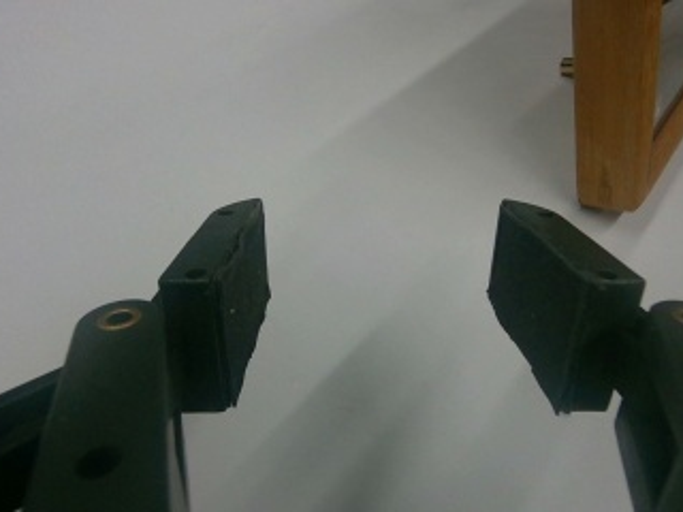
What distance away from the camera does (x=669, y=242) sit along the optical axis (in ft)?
0.549

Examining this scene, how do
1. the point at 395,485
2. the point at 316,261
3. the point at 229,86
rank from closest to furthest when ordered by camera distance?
the point at 395,485 < the point at 316,261 < the point at 229,86

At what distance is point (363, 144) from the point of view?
0.196 metres

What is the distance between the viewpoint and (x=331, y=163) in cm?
18.8

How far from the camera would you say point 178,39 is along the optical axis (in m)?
0.243

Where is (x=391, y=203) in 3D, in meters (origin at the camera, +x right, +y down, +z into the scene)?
(0.019, -0.020, 0.175)

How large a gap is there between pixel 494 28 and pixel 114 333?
0.271 meters

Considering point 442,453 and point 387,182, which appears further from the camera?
point 387,182

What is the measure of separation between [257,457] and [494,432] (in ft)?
0.207

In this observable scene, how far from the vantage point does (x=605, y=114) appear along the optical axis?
15.5 cm

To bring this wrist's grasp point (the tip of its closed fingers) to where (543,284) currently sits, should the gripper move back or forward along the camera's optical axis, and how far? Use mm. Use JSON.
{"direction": "back", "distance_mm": 24}

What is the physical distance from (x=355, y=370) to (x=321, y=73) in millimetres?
155

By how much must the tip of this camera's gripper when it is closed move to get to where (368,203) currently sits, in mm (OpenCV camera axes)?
(3, -15, 67)

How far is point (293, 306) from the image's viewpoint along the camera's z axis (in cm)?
14.6

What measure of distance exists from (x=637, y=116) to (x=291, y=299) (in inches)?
5.08

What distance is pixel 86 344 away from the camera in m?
0.067

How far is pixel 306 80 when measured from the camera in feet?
0.733

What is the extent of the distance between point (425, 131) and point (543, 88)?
73mm

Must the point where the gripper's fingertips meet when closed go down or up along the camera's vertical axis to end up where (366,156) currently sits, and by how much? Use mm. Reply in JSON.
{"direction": "up", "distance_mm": 36}

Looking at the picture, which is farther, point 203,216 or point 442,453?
point 203,216

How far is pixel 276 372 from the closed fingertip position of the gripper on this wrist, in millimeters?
52

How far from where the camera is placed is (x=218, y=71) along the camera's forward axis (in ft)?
0.741

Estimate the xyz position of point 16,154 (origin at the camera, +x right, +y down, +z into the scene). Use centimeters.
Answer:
(-12.9, -4.0, 18.5)

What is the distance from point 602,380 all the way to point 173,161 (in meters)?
0.165

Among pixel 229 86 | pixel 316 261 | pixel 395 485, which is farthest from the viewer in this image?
pixel 229 86

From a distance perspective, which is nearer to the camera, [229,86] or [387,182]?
[387,182]

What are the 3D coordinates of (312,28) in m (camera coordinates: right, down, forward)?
(-0.016, -0.125, 0.255)
